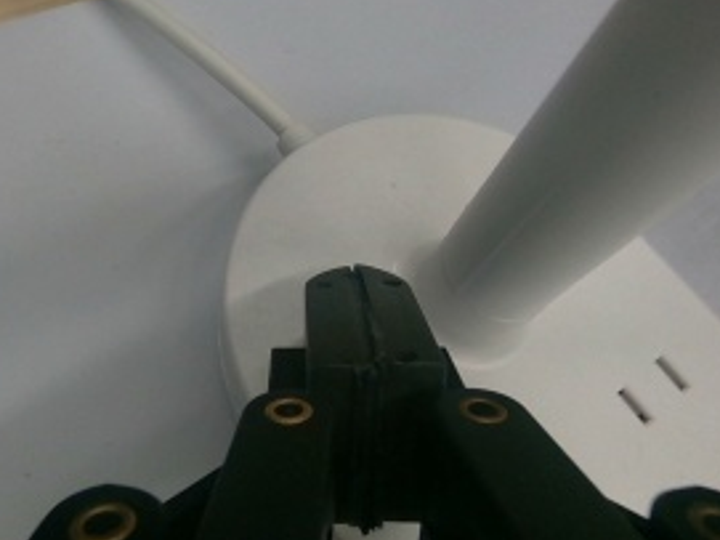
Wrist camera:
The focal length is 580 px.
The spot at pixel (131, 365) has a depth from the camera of 0.131 m.
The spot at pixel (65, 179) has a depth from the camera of 0.147 m.
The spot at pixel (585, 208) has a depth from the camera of 0.078 m.
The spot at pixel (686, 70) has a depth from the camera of 0.060 m.
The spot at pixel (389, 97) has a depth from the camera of 0.186 m.
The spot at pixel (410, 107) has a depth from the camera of 0.187 m.
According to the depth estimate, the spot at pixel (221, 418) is 0.130 m from the camera.
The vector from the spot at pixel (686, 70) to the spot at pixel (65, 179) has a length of 0.141 m.
